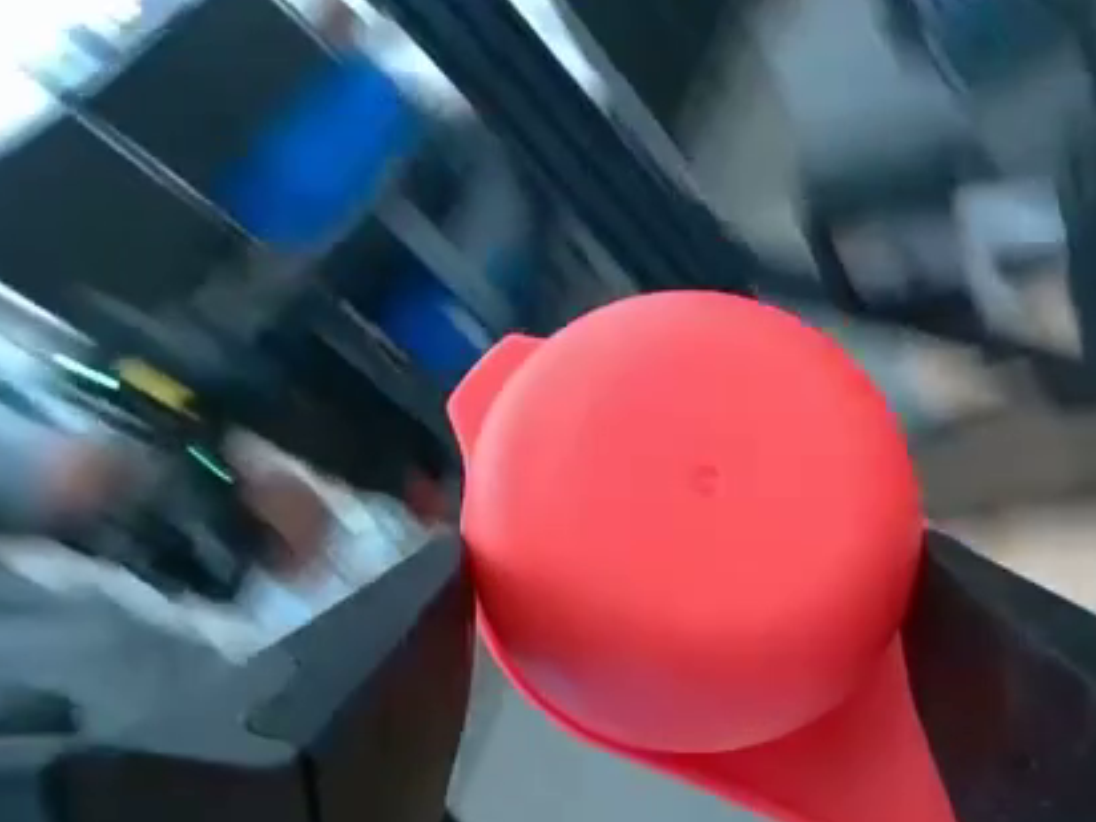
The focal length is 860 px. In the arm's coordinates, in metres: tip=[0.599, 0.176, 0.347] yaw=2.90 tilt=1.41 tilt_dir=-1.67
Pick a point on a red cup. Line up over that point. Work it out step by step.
Red cup: pixel (695, 514)
Where the gripper would land: (684, 577)
Error right in the image ≈ 0.010 m
Error up in the image ≈ -0.008 m (measured in the arm's xy plane; from this camera angle, the point appears above the landing spot)
Image right, in the arm's axes = (cos(yaw), sin(yaw)) = (cos(2.90), sin(2.90)) = (-0.971, 0.239)
Image up, in the arm's axes = (-sin(yaw), cos(yaw)) = (-0.239, -0.971)
Move = error right · image right + error up · image up = 0.010 · (-0.971, 0.239) + (-0.008) · (-0.239, -0.971) = (-0.008, 0.010) m
Goal = tip + move = (0.599, 0.176) + (-0.008, 0.010) = (0.591, 0.186) m
Length of the move = √((-0.008)² + 0.010²) = 0.013 m
Lined up before the move (within 0.02 m)? 0.013 < 0.02, so yes
